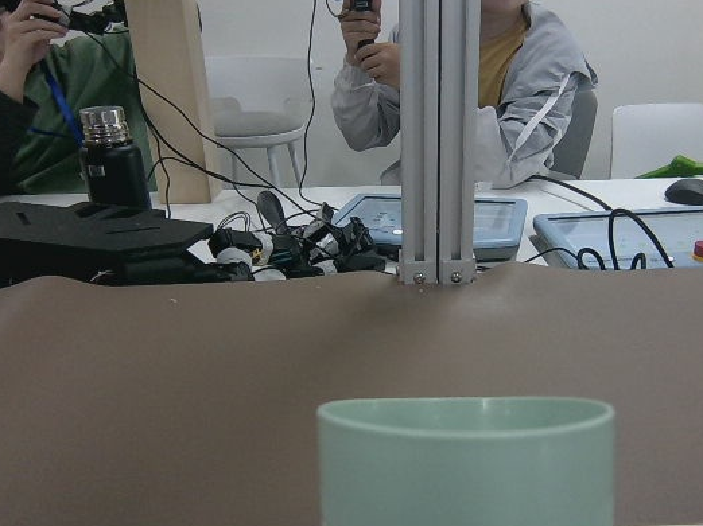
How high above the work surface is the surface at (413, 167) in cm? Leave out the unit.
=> 10.4
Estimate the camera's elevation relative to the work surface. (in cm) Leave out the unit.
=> 24.2
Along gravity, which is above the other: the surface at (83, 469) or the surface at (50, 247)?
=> surface at (50, 247)
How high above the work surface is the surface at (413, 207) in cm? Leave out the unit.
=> 6.9
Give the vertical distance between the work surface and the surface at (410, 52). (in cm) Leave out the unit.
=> 19.5
